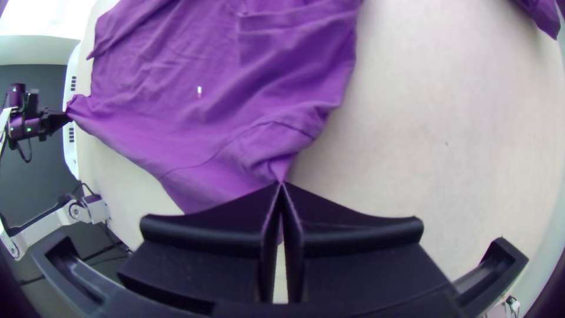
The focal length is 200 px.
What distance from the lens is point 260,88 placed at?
6.67 inches

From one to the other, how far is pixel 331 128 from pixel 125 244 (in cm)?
54.9

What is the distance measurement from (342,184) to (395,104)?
0.08 m

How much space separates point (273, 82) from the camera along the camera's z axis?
0.17 m

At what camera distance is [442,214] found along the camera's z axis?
131 millimetres

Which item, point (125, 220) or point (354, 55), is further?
point (125, 220)

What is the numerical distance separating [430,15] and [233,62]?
18.8 centimetres

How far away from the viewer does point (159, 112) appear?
21.0 cm

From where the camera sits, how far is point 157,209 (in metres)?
0.25

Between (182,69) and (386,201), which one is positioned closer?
(386,201)

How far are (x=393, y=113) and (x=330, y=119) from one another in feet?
0.17

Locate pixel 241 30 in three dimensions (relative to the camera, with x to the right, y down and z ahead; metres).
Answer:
(-0.038, -0.096, 0.166)

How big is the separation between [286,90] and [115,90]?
30.7 centimetres

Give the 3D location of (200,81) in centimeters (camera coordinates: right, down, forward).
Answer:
(-8.5, -5.5, 19.2)

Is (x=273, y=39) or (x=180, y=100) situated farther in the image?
(x=180, y=100)

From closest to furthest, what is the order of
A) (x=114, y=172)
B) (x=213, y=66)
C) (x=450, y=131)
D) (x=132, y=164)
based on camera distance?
(x=450, y=131) → (x=213, y=66) → (x=132, y=164) → (x=114, y=172)

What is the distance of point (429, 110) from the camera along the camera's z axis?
0.13 metres

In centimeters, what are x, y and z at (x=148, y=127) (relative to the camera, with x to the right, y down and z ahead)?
(-17.1, -1.0, 21.5)

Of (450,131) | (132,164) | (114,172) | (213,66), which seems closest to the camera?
(450,131)

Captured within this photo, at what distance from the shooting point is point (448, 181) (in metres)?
0.13

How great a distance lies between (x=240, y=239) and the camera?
0.125 ft

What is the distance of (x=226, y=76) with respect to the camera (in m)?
0.18
